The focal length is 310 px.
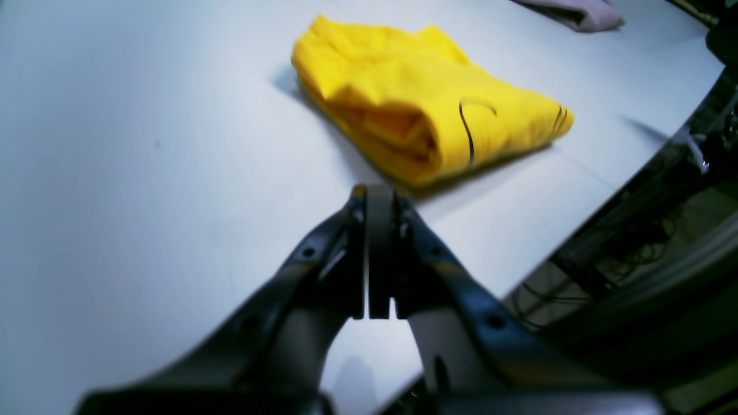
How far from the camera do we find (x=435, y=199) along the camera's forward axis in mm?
233

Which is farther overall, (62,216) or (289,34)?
(289,34)

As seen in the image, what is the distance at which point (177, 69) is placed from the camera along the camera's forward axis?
0.909ft

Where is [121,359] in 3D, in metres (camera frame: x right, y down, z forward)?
(-0.115, 0.067, 0.140)

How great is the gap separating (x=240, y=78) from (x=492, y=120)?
0.730ft

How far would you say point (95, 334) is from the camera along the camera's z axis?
14.4cm

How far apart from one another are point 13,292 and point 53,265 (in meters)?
0.02

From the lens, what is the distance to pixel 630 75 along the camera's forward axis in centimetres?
43.9

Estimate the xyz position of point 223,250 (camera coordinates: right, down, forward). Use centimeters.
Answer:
(-8.6, 2.3, 17.8)

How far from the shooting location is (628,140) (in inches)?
13.05

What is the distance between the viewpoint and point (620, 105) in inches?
14.94

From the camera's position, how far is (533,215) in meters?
0.24

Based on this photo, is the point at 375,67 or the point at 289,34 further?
the point at 289,34

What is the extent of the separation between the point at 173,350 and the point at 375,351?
96mm

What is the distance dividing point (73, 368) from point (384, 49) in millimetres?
313

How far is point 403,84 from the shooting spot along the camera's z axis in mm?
232

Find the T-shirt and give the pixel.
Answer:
[415, 109]

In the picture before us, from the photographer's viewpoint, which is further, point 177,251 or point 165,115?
point 165,115
